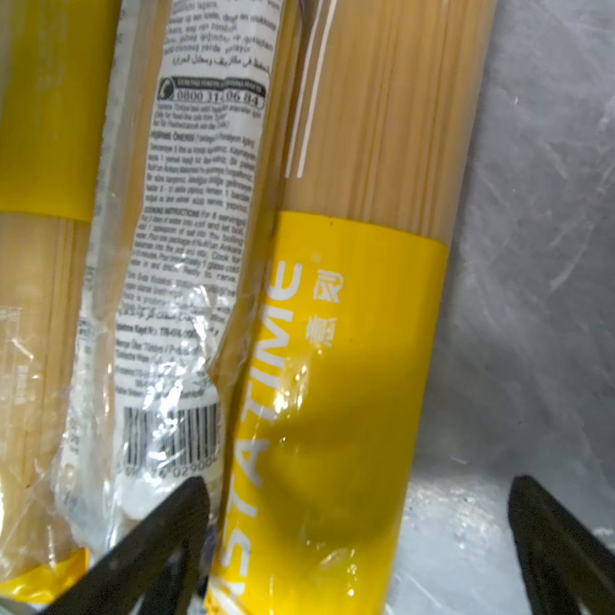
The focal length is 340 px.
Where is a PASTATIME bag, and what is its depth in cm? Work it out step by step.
Position in the image: (348, 346)
Opposite edges: (262, 291), (436, 322)
Apparent size = sqrt((436 - 262)^2 + (322 - 291)^2) = 177 px
True size: about 5.9 cm
Distance = focal length * true size / apparent size = 340 * 5.9 / 177 = 11.3 cm
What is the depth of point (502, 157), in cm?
13.3
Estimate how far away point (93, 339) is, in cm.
11.2
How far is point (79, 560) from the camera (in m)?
0.141
